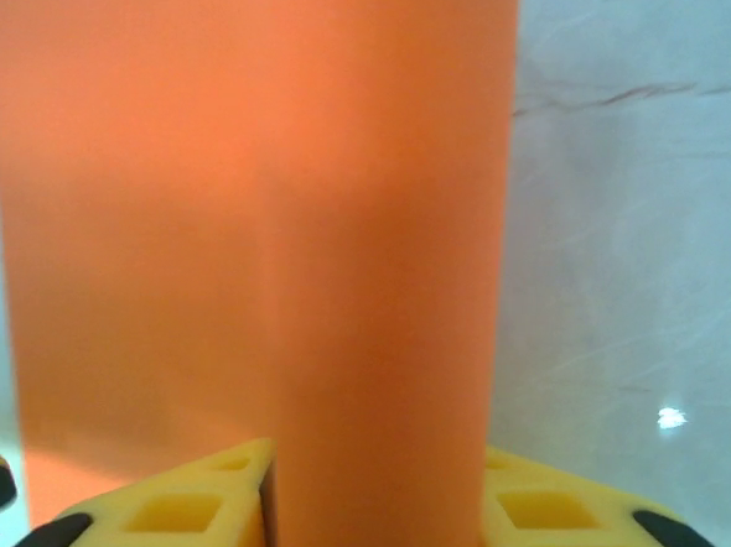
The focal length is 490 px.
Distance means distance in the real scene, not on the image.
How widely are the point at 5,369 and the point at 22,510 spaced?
0.048 m

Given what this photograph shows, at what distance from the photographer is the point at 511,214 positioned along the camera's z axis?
8.2cm

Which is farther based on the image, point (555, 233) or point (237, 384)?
point (237, 384)

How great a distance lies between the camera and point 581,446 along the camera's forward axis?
88mm

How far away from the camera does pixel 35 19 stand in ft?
0.319

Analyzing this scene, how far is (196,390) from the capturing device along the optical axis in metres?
0.110

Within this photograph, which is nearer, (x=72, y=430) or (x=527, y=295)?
(x=527, y=295)

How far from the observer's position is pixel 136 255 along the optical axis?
0.105m

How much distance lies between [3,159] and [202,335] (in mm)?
63

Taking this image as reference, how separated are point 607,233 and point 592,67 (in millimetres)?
25

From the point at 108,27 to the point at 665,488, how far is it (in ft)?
0.440

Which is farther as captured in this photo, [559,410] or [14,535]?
[14,535]

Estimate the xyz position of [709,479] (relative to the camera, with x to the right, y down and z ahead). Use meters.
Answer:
(0.058, 0.035, 0.083)

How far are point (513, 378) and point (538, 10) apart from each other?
60mm

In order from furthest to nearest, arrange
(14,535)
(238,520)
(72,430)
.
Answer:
(14,535) > (72,430) > (238,520)

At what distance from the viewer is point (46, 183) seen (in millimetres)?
108

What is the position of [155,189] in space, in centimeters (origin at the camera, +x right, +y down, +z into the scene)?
(-4.4, -1.7, 10.0)

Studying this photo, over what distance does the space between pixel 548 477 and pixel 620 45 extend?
2.52 inches

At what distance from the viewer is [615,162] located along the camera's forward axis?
2.97 inches

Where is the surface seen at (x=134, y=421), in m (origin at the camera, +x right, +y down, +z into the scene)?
(-0.057, 0.037, 0.118)

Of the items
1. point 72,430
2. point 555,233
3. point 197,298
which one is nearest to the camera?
point 555,233

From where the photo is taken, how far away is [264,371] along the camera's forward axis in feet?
0.338

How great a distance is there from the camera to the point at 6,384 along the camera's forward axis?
0.129 m
